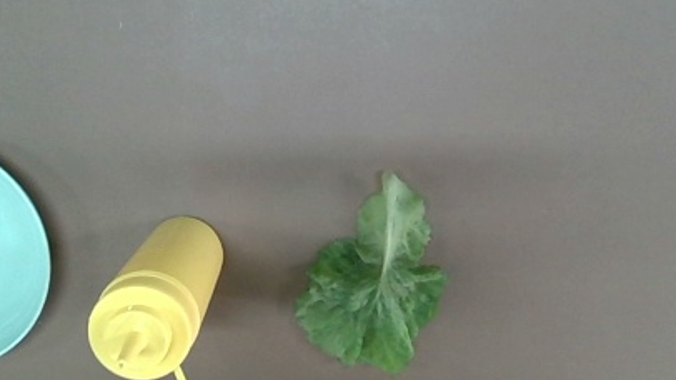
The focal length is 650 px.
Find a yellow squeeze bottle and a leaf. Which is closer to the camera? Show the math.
Yellow squeeze bottle: pixel (145, 320), depth: about 37.6 cm
Leaf: pixel (370, 299), depth: about 53.8 cm
Compare the depths: 37.6 < 53.8
Closer to the camera: yellow squeeze bottle
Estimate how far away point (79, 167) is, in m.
0.526
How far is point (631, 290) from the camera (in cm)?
55.6
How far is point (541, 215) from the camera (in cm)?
54.0
